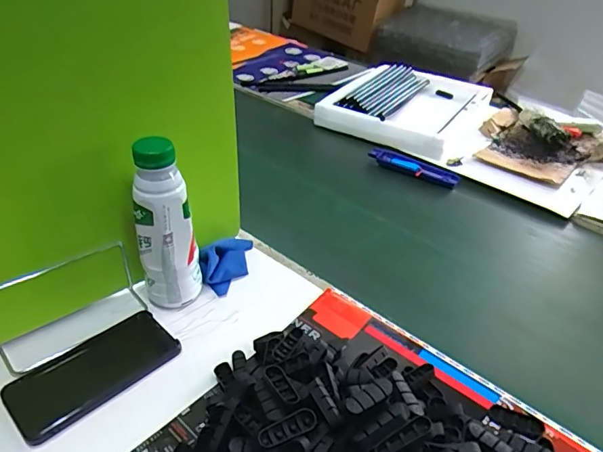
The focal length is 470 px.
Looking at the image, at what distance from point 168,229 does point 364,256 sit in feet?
1.00

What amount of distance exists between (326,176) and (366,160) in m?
0.13

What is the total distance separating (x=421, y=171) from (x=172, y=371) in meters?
0.55

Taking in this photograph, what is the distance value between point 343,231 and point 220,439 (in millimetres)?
379

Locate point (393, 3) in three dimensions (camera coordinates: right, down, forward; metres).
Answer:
(0.499, -1.201, 2.510)

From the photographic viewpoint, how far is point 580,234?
759mm

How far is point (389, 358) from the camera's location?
1.585ft

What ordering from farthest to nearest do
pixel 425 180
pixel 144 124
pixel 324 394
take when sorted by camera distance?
pixel 425 180 > pixel 144 124 > pixel 324 394

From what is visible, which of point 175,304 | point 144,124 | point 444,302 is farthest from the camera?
point 444,302

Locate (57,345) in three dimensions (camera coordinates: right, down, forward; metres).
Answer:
(-0.260, 0.127, 0.495)

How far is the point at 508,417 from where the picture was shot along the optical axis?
44.0 centimetres

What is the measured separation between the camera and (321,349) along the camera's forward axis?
1.490 feet

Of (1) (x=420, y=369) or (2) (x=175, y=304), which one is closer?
(1) (x=420, y=369)

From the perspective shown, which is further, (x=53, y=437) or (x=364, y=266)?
(x=364, y=266)

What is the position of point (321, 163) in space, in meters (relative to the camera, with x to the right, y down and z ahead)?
(0.039, -0.122, 0.903)

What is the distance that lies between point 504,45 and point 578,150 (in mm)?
1566

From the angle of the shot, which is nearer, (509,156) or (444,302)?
(444,302)

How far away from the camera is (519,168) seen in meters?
0.88

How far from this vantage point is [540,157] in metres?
0.93

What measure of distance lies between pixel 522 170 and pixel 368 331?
1.754 ft

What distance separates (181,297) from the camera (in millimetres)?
544

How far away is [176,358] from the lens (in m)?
0.49

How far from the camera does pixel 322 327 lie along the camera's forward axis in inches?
21.31
